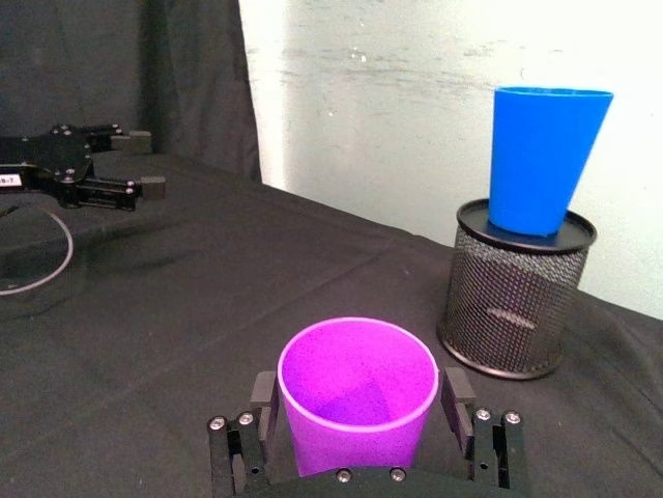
Operator: quick q: the blue cup near (x=543, y=157) farther from cam than the point at (x=41, y=130)?
Robot: No
Operator: quick q: the point at (x=88, y=370) farther from cam than the purple cup near (x=357, y=390)?
Robot: Yes
Operator: quick q: the point at (x=542, y=165) farther from cam than the point at (x=290, y=390)?
Robot: Yes
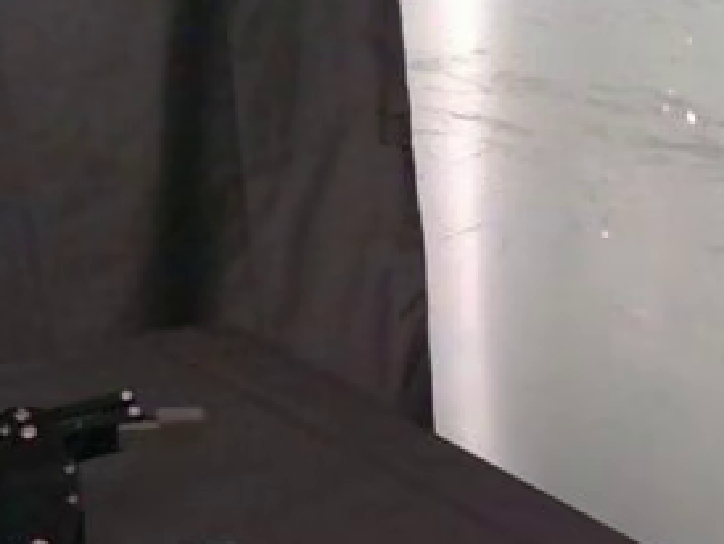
Operator: quick q: the point at (x=408, y=217) farther from cam than the point at (x=698, y=149)?
Robot: Yes
Operator: quick q: the point at (x=696, y=146) farther from cam than the point at (x=191, y=283)?
Robot: No
Operator: quick q: the point at (x=572, y=423) farther from cam than the point at (x=257, y=503)?
Robot: Yes
